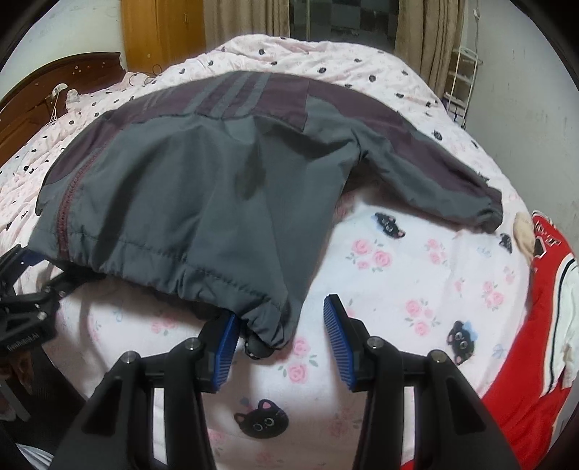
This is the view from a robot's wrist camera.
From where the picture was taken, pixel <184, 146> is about 11.6 cm away.
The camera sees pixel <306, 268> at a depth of 13.3 cm.
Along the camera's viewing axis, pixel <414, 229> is 17.1 cm out.
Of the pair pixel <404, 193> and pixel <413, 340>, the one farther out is pixel <404, 193>.
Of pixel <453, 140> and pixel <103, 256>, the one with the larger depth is pixel <453, 140>.
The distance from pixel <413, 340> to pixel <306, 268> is 8.1 cm.
